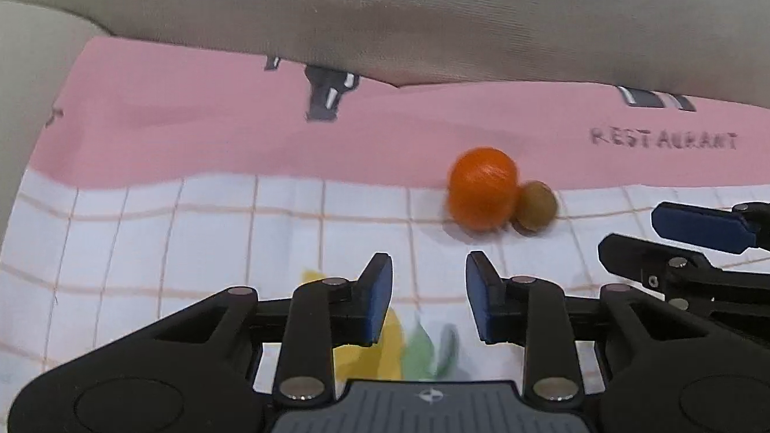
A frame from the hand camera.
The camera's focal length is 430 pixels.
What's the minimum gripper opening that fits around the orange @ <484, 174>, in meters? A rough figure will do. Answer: 0.04
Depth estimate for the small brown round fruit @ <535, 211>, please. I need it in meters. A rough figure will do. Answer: 0.24
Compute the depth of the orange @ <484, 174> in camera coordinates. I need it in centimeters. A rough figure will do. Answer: 22
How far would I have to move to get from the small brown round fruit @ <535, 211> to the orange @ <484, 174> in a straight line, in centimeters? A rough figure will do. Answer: 4
